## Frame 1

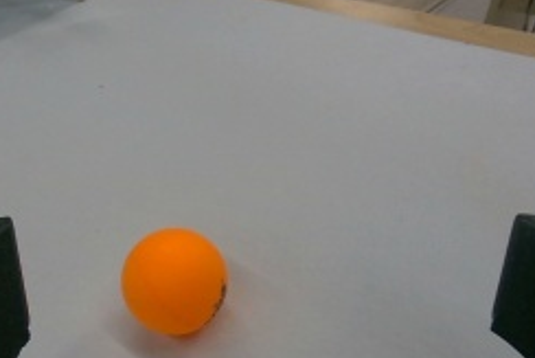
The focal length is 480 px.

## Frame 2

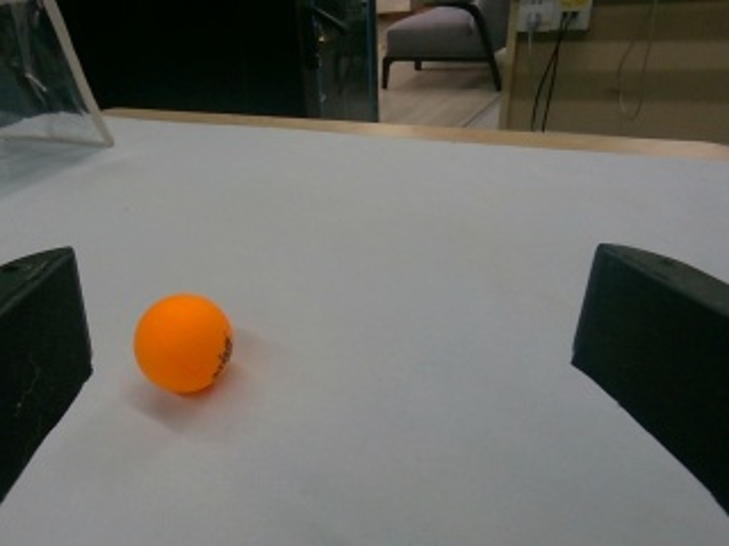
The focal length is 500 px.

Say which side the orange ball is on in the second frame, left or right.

left

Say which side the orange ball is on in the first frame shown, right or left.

left

